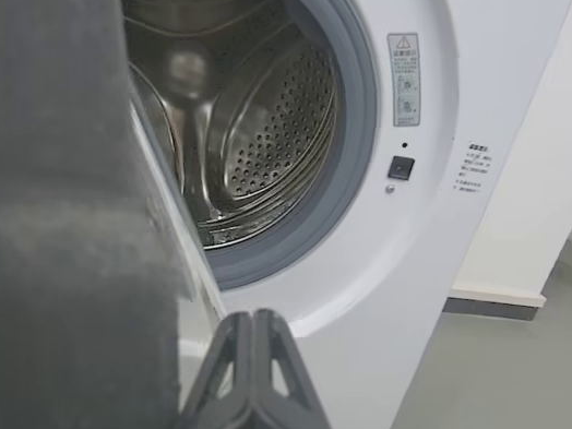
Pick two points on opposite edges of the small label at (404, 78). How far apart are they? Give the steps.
Physical size: about 8.0 cm
Edge pixels: (402, 34), (408, 126)
Apparent size = sqrt((408 - 402)^2 + (126 - 34)^2) = 92 px
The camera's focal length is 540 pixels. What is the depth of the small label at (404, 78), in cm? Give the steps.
Depth = focal length * physical size / apparent size = 540 * 8.0 / 92 = 47.0 cm
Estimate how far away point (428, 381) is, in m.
1.07
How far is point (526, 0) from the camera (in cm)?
44.7
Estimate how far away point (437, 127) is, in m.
0.51
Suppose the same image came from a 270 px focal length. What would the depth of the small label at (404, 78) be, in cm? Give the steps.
Depth = focal length * physical size / apparent size = 270 * 8.0 / 92 = 23.5 cm
